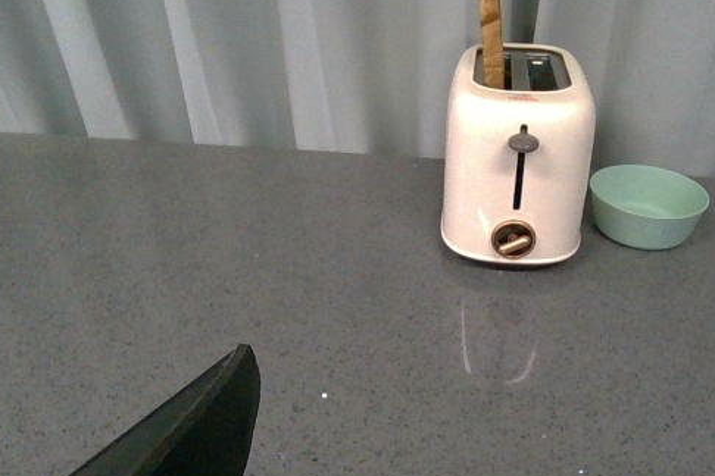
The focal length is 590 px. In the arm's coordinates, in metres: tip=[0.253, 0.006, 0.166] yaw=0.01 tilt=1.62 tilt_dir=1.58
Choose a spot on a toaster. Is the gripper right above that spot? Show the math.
Toaster: pixel (518, 138)
Spot straight below the gripper: below the picture
Gap right in the picture ≈ 0.060 m
Gap up in the picture ≈ 0.374 m
Picture right, in the arm's axes = (cos(yaw), sin(yaw)) = (cos(0.01), sin(0.01)) = (1.000, 0.010)
Picture up, in the arm's axes = (-sin(yaw), cos(yaw)) = (-0.010, 1.000)
Move = gap right * picture right + gap up * picture up = 0.060 * (1.000, 0.010) + 0.374 * (-0.010, 1.000) = (0.056, 0.375) m
Target = tip + move = (0.253, 0.006) + (0.056, 0.375) = (0.309, 0.381) m
Distance to move = sqrt(0.056^2 + 0.375^2) = 0.379 m
Lined up (within 0.02 m)? 0.379 >= 0.02, so no
